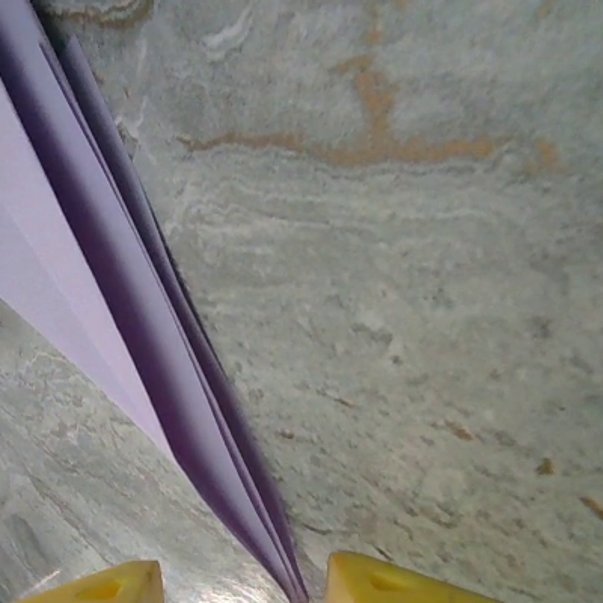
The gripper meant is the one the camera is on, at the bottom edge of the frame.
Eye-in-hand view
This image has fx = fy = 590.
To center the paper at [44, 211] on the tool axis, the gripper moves 38 mm to the left and 50 mm up.
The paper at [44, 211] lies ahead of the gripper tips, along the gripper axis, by 45 mm.
